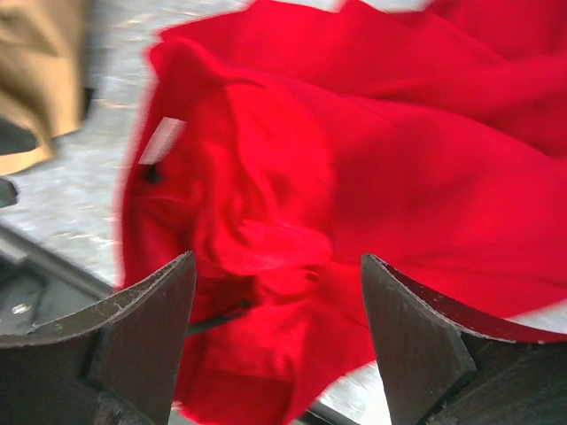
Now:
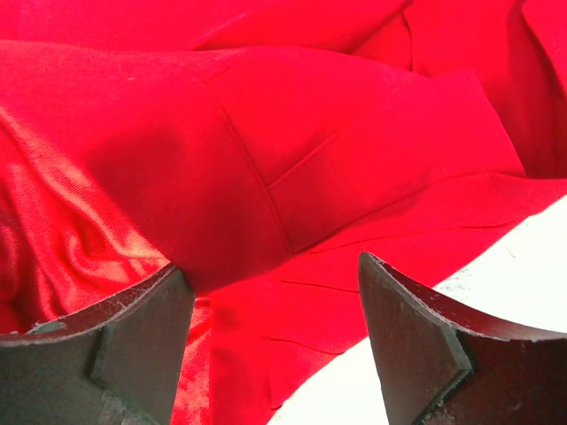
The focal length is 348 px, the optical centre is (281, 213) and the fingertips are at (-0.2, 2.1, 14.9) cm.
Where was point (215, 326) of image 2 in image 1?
[316, 296]
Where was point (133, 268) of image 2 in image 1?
[275, 233]
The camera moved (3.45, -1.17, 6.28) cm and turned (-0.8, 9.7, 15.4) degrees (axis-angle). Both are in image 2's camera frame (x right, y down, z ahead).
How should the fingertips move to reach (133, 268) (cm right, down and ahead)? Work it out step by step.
In image 1: (275, 233)
Lens distortion: small
With the camera's turn undone = (275, 233) rotated by (0.8, -9.7, -15.4) degrees = (221, 237)
Shift in x = 221 - 133 = 88 px
Pixels from centre = 221 - 281 = -60 px
Depth = (focal length * move right - pixels from centre * move ahead) / shift = (348 * 3.45 - (-60) * 6.28) / 88 = (1200.6 - (-376.8)) / 88 = 1577.4 / 88 = 17.9 cm
Right of the camera ≈ -7.8 cm
Down from the camera ≈ 2.9 cm
Offset = (right, down, depth) - fingertips = (-7.8, 2.9, 17.9) - (-0.2, 2.1, 14.9) = (-7.6, 0.8, 3.0) cm
Between the fingers? no
